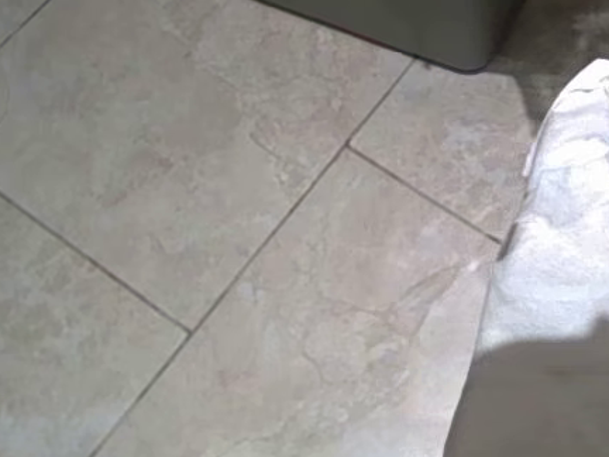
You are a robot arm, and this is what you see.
> what is distance between the spot at pixel [207, 193] and the spot at pixel [236, 9]
In cm, please.
Estimated: 19.4 centimeters.
> Roughly how far is the spot at pixel [284, 192] from the spot at pixel [381, 72] in the actual scene, in cm?
Roughly 14.7 centimeters.
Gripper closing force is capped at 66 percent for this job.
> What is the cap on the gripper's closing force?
The closing force is capped at 66 percent.
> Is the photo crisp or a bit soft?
It's a bit soft, with fine detail in the tiles looking smeared.
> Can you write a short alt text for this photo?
A beige tiled floor with a white cloth-like item on the right and the bottom of a dark grey-green object at the top.
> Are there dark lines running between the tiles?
Yes, thin dark lines separate the tiles.
> Taking depth into account, what's the distance between the floor @ [59, 325] and the spot at pixel [31, 326], in cm?
I'd say 2.3 centimeters.
> Tell me the distance between the spot at pixel [509, 2] and the spot at pixel [268, 112]. In cm, please.
24.4 centimeters
